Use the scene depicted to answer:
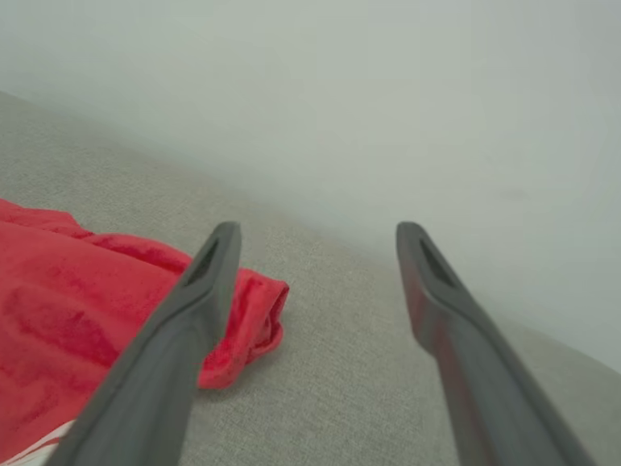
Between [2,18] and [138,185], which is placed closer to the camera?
[138,185]

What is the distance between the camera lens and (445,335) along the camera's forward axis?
7.7 cm

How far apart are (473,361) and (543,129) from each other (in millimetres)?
505

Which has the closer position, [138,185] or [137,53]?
[138,185]

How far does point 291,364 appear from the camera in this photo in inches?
12.24

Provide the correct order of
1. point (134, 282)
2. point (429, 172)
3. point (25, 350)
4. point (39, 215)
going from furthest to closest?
point (429, 172) → point (39, 215) → point (134, 282) → point (25, 350)

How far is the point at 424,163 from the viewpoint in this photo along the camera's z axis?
21.78 inches

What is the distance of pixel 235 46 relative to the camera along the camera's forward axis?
1.865 feet

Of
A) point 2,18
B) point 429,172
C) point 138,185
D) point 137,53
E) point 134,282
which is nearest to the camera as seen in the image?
point 134,282

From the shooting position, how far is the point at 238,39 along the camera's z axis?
1.842 feet

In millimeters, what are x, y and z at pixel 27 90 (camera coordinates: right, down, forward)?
(-582, -292, 784)

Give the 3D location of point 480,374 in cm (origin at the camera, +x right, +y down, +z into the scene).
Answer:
(2.9, 2.4, 6.8)

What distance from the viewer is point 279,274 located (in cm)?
38.5

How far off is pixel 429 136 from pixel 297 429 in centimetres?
40.8

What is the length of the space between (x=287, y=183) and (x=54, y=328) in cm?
45.3

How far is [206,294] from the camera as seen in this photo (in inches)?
3.30

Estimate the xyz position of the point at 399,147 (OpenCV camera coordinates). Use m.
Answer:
(0.127, -0.122, 0.555)

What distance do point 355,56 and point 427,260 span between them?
0.488 m

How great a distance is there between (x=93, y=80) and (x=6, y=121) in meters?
0.245

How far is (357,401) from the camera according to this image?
30.1 cm

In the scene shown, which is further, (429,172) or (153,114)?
(153,114)

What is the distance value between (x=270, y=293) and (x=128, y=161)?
0.321 metres

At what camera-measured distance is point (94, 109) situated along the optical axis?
738 mm
